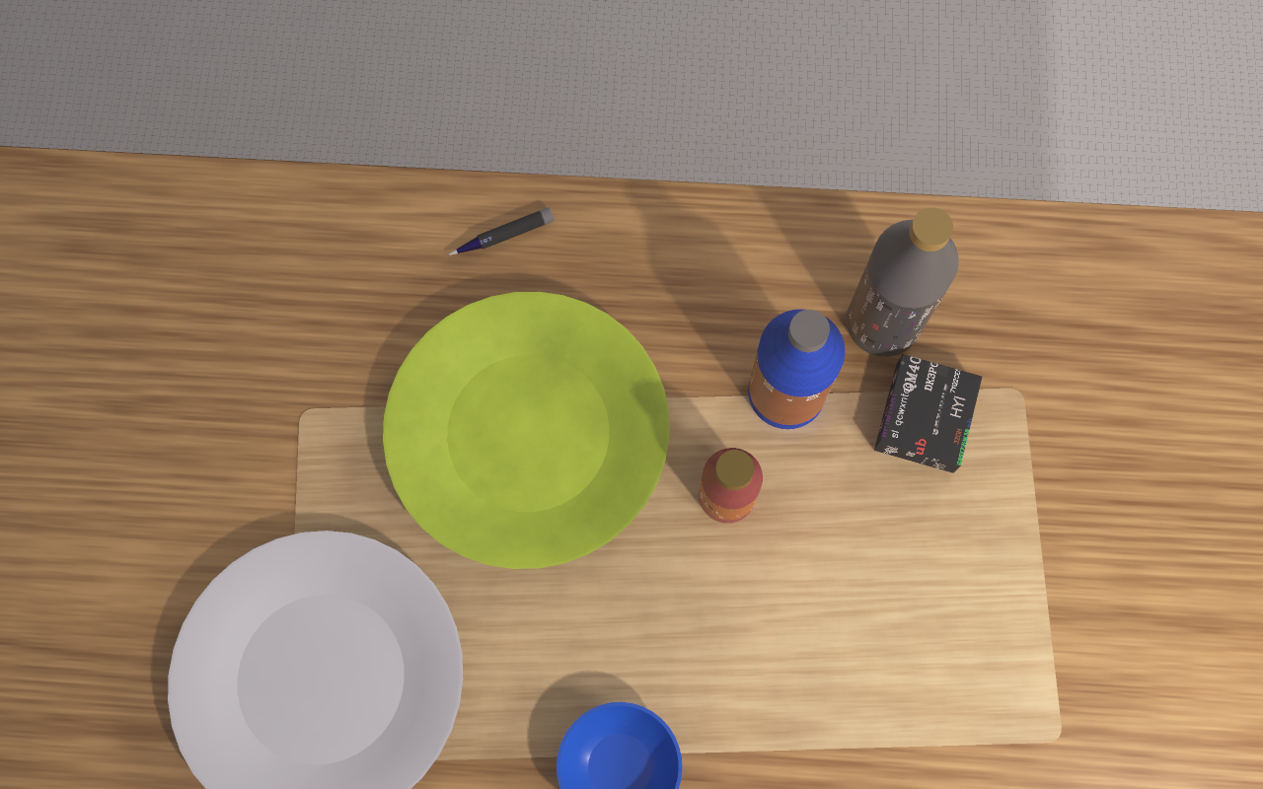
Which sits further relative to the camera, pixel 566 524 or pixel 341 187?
pixel 341 187

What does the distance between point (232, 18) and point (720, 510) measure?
157.1 cm

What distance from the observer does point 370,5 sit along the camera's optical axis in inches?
89.84

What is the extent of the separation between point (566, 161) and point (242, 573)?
1.218 metres

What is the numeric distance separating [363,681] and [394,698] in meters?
0.030

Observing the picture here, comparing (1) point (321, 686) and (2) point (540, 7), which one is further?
(2) point (540, 7)

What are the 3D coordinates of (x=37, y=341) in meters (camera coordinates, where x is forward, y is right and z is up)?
(1.204, -0.531, 0.047)

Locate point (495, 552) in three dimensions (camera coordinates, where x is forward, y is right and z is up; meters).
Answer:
(1.126, -0.113, -0.132)

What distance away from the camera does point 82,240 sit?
1231 mm

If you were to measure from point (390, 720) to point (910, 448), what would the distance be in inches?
19.20

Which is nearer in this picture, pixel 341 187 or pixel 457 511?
pixel 457 511

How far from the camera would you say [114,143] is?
7.267ft

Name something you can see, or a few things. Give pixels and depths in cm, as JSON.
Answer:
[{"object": "marker", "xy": [507, 231], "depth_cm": 121.5}, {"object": "plate", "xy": [316, 669], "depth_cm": 111.7}]

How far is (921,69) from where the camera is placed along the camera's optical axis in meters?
2.239

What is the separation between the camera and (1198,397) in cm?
118.0

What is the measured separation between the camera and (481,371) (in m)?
1.187

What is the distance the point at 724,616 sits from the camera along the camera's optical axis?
1129 millimetres

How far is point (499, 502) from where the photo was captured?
1.154 meters
